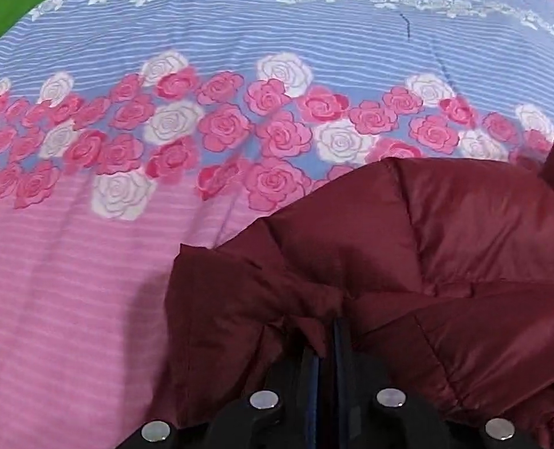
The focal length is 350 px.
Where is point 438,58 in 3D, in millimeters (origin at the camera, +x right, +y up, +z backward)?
(120, 131, -229)

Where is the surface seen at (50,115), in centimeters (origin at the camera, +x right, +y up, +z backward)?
(-17.3, 8.3, -21.5)

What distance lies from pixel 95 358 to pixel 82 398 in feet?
0.060

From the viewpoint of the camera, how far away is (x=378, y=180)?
0.143m

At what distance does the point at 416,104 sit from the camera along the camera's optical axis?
0.211m

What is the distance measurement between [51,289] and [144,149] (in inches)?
3.54

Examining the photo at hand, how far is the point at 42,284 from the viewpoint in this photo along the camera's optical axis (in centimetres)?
14.1

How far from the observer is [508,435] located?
0.177 ft

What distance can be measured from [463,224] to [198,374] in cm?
11.4

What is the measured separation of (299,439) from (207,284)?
0.064 meters

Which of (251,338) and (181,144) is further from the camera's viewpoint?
(181,144)

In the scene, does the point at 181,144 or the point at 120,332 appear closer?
the point at 120,332

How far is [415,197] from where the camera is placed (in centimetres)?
13.5

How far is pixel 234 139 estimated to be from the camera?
18.5 cm

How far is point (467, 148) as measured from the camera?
19.1 cm

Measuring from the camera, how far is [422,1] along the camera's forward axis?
0.275 meters

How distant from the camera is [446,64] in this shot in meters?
0.227

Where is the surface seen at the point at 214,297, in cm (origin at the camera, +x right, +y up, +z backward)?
(-2.1, -2.4, -11.4)

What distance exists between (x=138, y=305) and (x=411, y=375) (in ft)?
0.355

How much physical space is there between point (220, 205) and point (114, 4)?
0.900 ft

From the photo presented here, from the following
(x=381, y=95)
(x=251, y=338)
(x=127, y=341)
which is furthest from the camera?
(x=381, y=95)

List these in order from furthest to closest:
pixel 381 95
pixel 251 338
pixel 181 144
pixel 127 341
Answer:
1. pixel 381 95
2. pixel 181 144
3. pixel 127 341
4. pixel 251 338

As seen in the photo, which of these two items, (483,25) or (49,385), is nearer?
(49,385)
